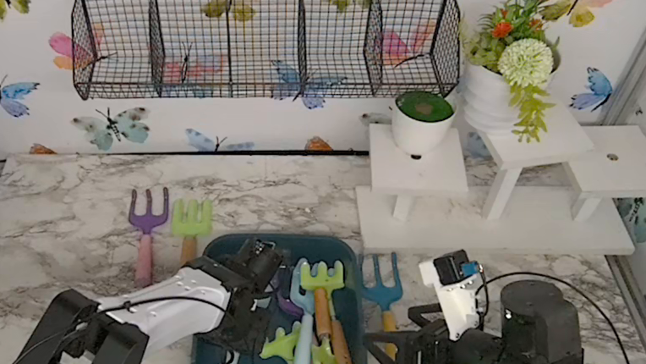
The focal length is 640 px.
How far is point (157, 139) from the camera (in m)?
1.26
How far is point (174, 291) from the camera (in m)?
0.66
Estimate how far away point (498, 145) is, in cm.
94.4
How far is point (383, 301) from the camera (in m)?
1.04
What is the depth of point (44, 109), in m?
1.18
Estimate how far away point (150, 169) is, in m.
1.24
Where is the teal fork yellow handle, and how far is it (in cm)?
(389, 295), 105.5 cm
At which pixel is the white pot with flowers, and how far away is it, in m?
(511, 72), 0.832 m
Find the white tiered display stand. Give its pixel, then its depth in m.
(553, 191), 1.195 m
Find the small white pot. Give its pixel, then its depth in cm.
(420, 122), 95.7 cm
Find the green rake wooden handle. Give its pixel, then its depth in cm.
(318, 278), 104.6 cm
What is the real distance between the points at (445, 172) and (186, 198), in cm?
46.7
